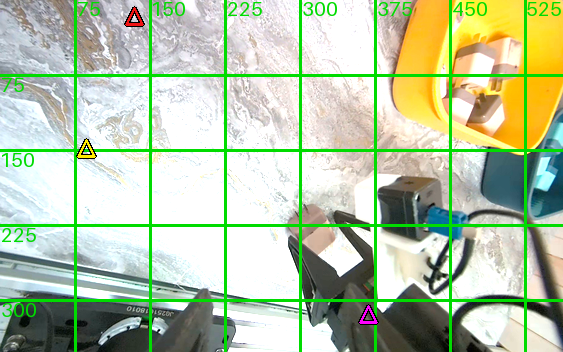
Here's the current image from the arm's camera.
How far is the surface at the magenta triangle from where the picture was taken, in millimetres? Roughly 75 mm from the viewpoint.
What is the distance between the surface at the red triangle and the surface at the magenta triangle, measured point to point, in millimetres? Just about 237 mm.
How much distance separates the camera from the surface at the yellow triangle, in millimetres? Approximately 166 mm.
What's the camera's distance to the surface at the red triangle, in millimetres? 162 mm, roughly.
